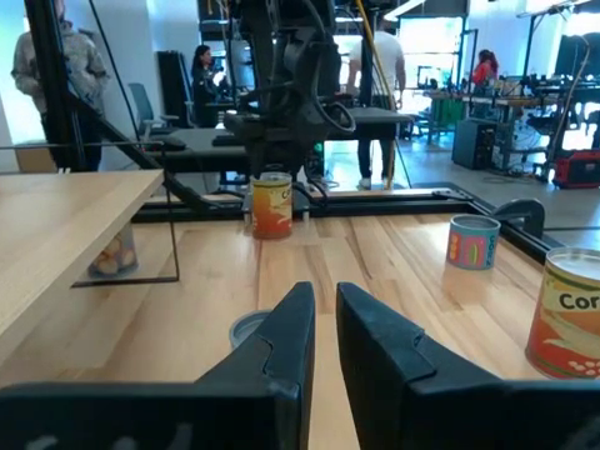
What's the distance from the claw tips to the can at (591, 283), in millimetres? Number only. 299
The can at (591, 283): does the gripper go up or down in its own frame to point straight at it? down
